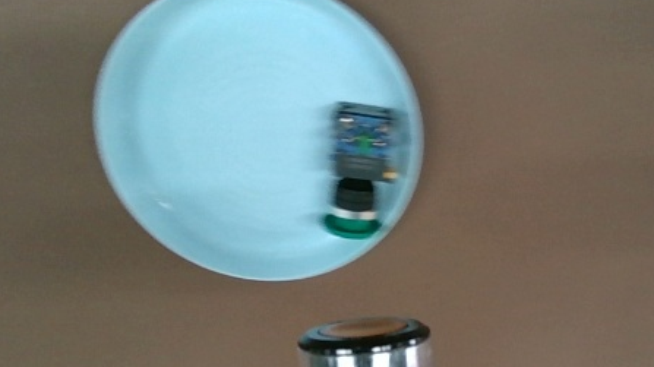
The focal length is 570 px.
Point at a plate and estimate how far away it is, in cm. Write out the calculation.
Location: (223, 84)
Edges: (95, 127), (420, 127)
Span in pixels = 420 − 95 = 325 px
Actual span ≈ 18.5 cm
Depth = focal length × actual span / span in pixels = 570 × 18.5 / 325 = 32.4 cm
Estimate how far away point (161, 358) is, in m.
0.415
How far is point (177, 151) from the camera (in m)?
0.345
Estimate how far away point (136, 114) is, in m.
0.332
